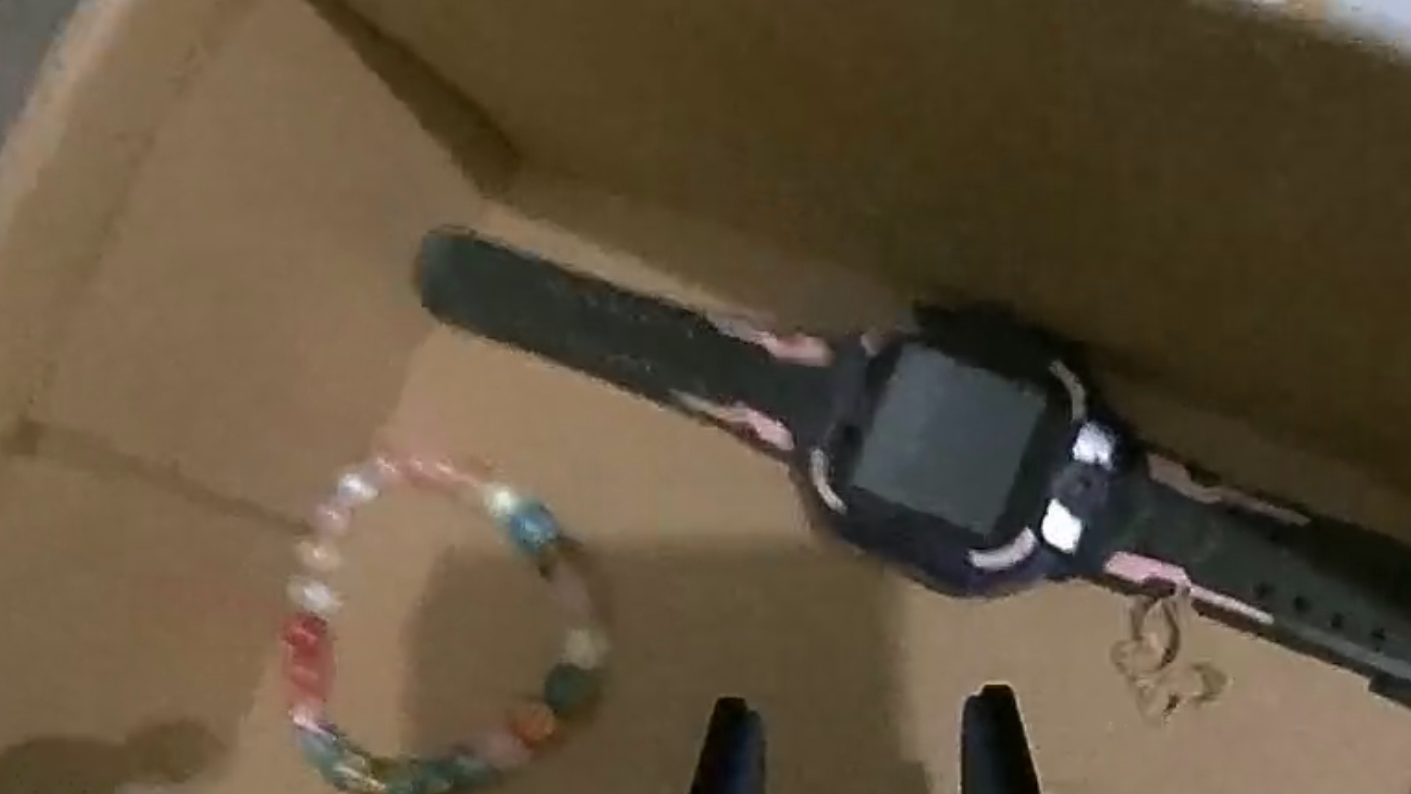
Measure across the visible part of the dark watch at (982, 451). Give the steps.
True size ≈ 4.3 cm
Endpoints: (920, 578), (1041, 334)
Size in pixels = sqrt((1041 - 920)^2 + (578 - 334)^2) = 272 px
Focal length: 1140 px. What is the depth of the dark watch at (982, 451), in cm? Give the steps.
Depth = focal length * true size / size in pixels = 1140 * 4.3 / 272 = 18.0 cm
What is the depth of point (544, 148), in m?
0.22
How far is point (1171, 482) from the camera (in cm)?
17.4
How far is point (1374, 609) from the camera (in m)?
0.16
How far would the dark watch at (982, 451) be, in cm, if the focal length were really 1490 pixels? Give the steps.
Depth = focal length * true size / size in pixels = 1490 * 4.3 / 272 = 23.6 cm
